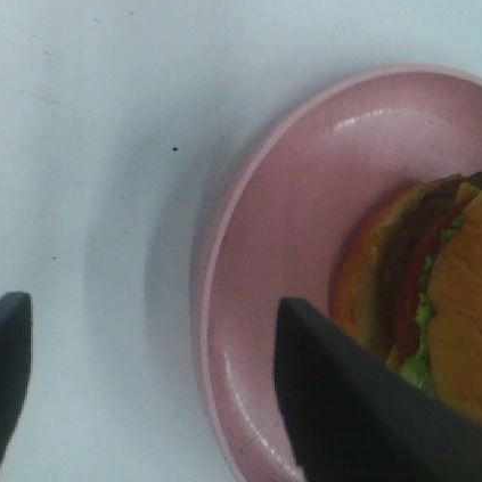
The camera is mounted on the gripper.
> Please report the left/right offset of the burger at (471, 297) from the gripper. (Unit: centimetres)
Looks like 10.4 centimeters right.
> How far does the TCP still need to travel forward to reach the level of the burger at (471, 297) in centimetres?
6.1 centimeters along the approach axis.
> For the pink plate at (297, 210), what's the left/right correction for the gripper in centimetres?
6.1 centimeters right to line up with the pink plate at (297, 210).
